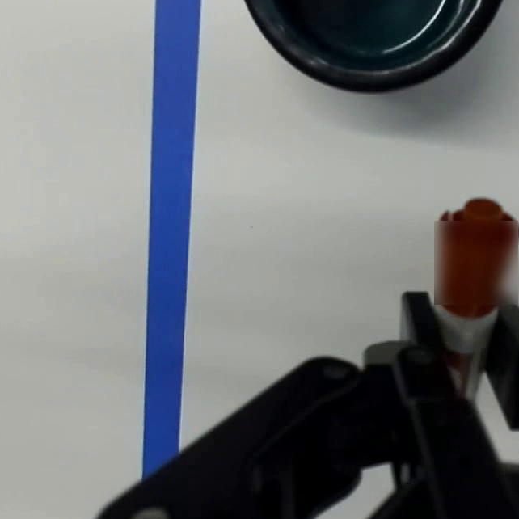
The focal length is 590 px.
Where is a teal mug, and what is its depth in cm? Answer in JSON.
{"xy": [370, 31], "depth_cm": 30.4}
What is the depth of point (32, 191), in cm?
34.6
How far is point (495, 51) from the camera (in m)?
0.31
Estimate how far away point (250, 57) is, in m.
0.32
